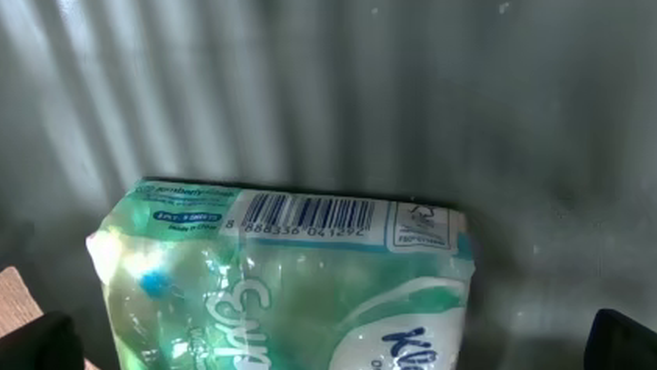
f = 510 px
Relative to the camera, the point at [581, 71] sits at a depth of 9 centimeters.
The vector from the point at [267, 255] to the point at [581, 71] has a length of 7 centimeters.
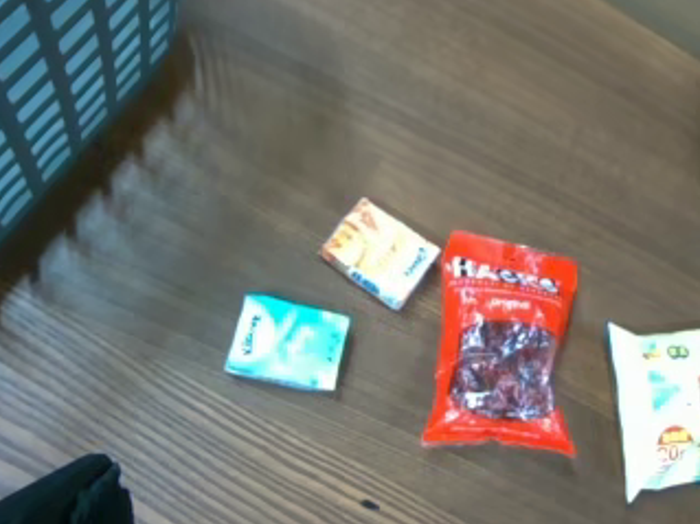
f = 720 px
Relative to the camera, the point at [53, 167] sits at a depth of 50 centimeters.
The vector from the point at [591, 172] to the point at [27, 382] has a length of 46 centimeters.
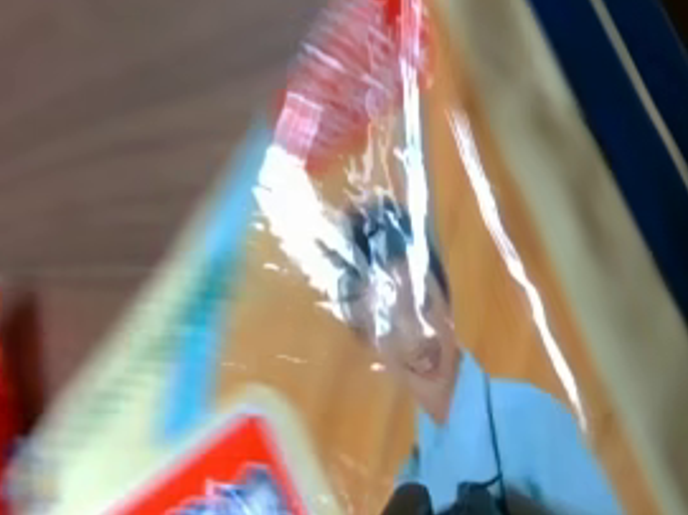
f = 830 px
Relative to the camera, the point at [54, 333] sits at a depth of 29 centimeters.
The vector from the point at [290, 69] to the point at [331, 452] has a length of 8 centimeters.
